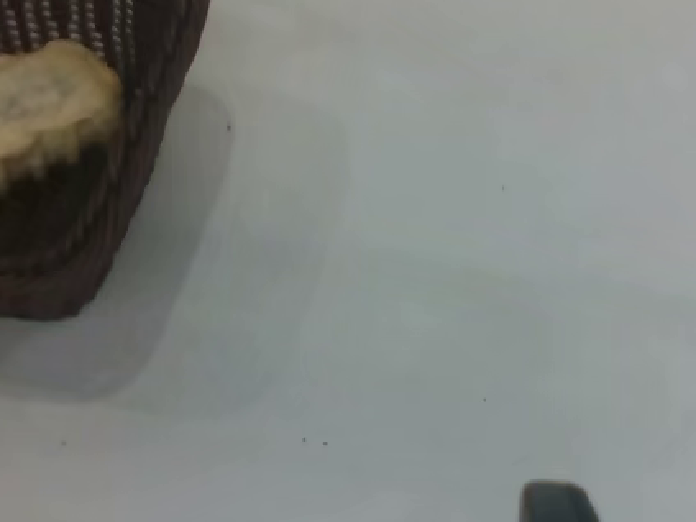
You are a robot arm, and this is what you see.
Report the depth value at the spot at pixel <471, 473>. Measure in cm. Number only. 44.7
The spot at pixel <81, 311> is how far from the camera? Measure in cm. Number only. 48.1
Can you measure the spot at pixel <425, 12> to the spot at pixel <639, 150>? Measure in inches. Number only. 6.1
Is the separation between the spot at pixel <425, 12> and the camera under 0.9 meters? Yes.
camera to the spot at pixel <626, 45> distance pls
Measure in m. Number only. 0.596
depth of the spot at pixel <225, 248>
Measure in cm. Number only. 51.1
